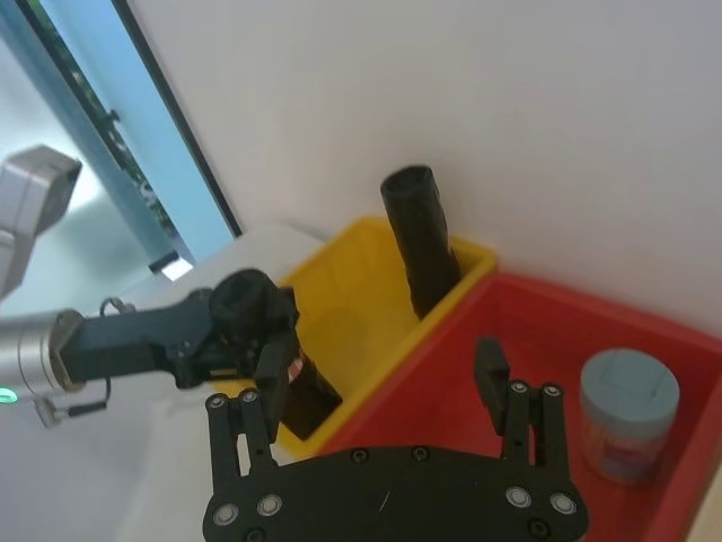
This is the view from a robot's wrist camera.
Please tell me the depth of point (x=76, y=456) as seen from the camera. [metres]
0.439

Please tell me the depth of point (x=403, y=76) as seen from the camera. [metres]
0.362

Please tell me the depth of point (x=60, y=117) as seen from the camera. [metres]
1.600

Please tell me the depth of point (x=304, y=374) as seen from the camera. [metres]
0.337

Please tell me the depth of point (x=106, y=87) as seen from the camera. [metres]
1.138

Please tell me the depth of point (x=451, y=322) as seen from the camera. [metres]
0.354

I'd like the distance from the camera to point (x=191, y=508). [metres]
0.363

